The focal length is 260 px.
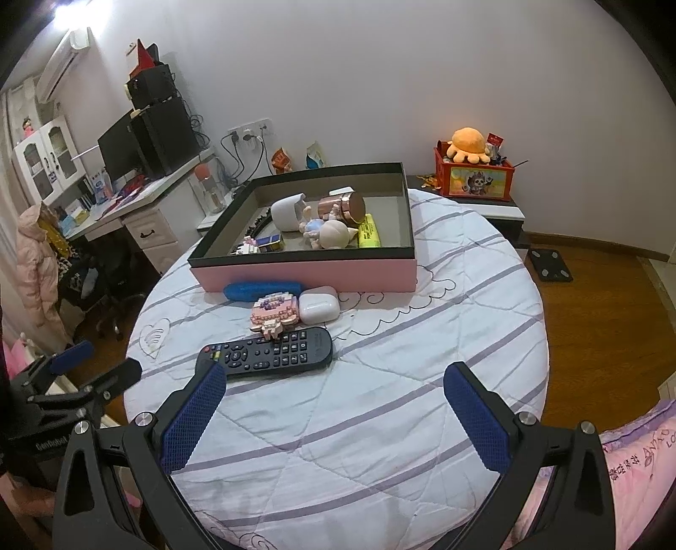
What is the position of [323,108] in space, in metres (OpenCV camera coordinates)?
(-0.044, -0.835, 0.984)

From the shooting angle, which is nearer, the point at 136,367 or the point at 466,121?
the point at 136,367

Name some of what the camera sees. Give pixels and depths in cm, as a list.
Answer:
- white earbud case (319, 307): 26.7 cm
- pink box (321, 273): 27.8 cm
- white desk (140, 212): 89.3 cm
- blue cylinder (262, 290): 29.7 cm
- black remote control (271, 352): 24.5 cm
- orange plush (467, 142): 81.0 cm

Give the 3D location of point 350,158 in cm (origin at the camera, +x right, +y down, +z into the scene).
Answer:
(8.3, -64.5, 116.0)

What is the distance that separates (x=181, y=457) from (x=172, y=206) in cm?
120.5

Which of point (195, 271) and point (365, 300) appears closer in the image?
point (365, 300)

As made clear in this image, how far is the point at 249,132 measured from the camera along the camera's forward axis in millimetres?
1101

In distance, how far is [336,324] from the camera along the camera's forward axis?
0.267 meters

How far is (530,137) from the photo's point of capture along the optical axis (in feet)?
2.686

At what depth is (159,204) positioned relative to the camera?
887 millimetres

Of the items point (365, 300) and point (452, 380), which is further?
point (365, 300)

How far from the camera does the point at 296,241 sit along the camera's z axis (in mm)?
374

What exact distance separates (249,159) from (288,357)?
1.308 metres

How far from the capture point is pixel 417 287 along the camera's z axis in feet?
0.914

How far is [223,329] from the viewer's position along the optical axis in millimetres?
289

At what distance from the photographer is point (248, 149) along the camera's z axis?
3.847 ft

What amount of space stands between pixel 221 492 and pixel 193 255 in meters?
0.287

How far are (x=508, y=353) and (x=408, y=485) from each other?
0.481 ft
